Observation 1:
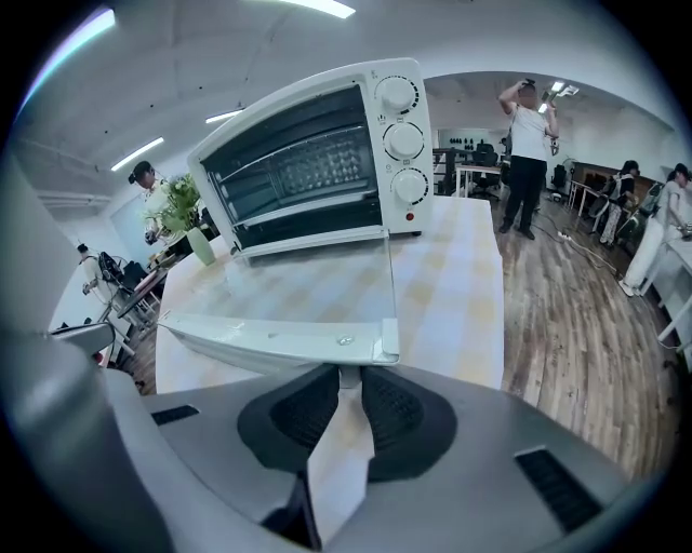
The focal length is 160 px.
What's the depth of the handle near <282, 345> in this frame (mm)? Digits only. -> 116
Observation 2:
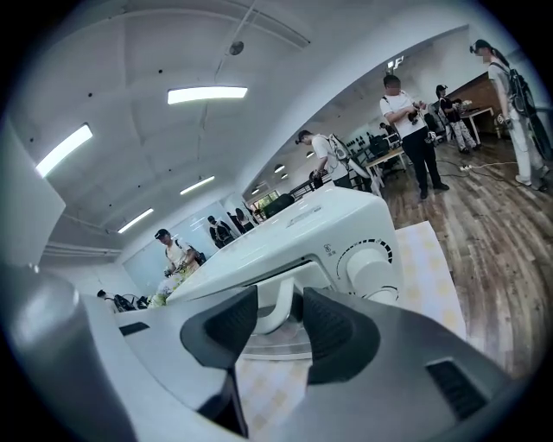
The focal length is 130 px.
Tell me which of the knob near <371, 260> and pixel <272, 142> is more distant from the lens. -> pixel <272, 142>
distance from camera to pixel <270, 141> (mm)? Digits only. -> 3508
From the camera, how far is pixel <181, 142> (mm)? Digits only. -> 2822
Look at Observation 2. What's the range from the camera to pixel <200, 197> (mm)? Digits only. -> 4799
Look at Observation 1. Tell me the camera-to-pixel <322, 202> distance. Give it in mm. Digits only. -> 262
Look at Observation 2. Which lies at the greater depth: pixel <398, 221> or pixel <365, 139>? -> pixel <365, 139>
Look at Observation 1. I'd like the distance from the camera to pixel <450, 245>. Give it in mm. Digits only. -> 258
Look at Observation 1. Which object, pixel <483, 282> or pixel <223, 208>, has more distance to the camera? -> pixel <223, 208>
